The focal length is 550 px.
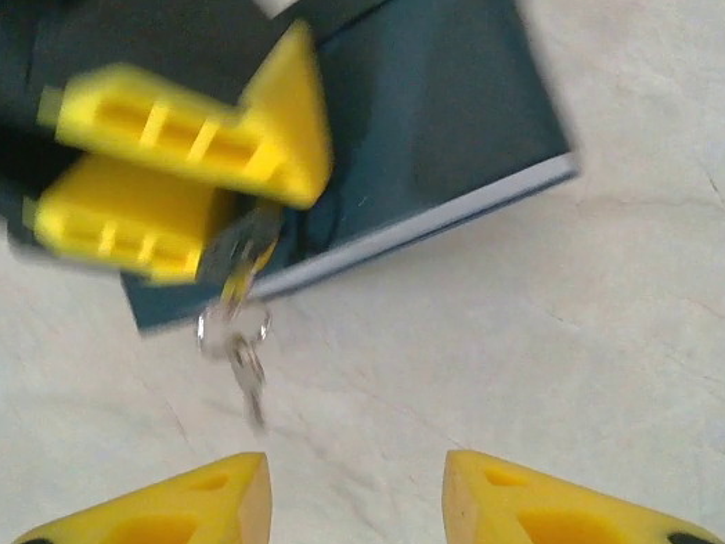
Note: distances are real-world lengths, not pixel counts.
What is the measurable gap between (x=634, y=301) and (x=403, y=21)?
18.6 cm

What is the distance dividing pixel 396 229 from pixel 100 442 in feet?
0.74

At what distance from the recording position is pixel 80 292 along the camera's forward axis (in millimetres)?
356

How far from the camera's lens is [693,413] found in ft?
0.76

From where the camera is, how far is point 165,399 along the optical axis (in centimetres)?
29.6

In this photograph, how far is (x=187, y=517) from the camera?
6.9 cm

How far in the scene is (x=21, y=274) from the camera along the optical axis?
380mm

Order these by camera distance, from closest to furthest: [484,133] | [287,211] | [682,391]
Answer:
[484,133] < [287,211] < [682,391]

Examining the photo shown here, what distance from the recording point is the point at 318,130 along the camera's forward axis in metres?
0.14

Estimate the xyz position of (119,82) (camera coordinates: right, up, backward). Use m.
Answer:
(-0.047, 0.037, -0.103)

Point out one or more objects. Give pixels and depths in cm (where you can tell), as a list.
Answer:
- padlock [245, 236]: 13.9 cm
- key [245, 374]

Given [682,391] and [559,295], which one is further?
[559,295]

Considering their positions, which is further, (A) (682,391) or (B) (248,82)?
(A) (682,391)

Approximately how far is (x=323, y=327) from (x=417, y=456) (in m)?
0.09

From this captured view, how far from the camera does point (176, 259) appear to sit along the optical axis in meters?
0.16

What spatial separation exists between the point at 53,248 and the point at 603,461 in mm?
222

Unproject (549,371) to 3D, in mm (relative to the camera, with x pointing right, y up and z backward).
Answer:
(88, -47, -256)

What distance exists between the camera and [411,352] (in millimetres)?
278
